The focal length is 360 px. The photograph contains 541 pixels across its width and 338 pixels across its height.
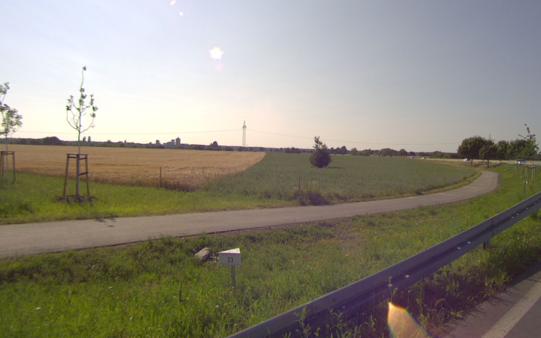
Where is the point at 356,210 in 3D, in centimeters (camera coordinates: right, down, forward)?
(347, 161, 1433)

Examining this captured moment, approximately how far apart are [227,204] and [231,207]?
0.80 metres

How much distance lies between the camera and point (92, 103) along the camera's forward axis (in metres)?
14.2

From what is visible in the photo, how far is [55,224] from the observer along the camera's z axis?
8.96 metres

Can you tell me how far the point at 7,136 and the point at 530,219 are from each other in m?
24.5

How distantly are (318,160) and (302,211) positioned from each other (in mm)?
62233

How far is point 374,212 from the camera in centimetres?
1398

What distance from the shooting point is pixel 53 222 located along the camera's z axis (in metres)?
9.26

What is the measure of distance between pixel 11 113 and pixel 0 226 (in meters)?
14.3

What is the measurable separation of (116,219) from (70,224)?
3.76ft

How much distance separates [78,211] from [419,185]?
25.5m

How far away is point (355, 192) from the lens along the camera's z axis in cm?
2078

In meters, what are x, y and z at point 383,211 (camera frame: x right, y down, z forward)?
(4.37, 1.58, 13.67)

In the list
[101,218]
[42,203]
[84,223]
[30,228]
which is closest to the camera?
[30,228]

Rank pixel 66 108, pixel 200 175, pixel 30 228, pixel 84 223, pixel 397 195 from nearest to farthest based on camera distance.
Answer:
1. pixel 30 228
2. pixel 84 223
3. pixel 66 108
4. pixel 397 195
5. pixel 200 175

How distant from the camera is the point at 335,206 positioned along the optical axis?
15.8 metres

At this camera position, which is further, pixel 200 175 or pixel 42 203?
pixel 200 175

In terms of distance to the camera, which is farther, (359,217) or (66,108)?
(66,108)

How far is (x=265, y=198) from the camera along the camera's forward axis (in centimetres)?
1661

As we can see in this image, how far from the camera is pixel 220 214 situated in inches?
462

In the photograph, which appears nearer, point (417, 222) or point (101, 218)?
point (101, 218)

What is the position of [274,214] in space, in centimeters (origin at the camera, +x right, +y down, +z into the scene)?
(14, 148, 1212)

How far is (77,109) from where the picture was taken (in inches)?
560
